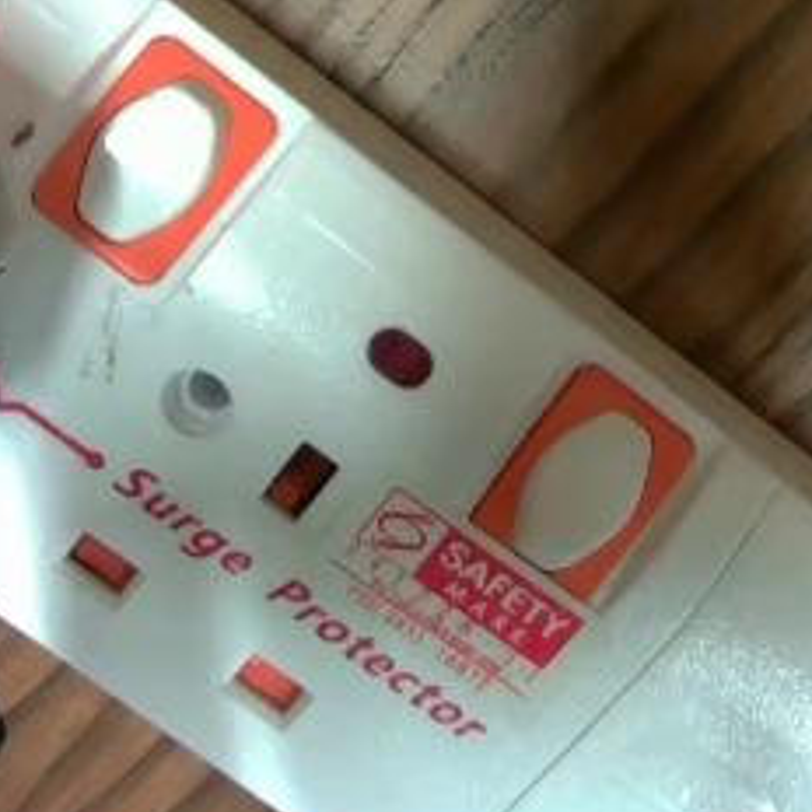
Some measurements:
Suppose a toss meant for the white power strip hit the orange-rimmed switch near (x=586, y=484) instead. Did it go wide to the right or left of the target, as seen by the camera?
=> right
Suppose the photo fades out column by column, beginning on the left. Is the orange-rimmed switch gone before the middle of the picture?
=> no
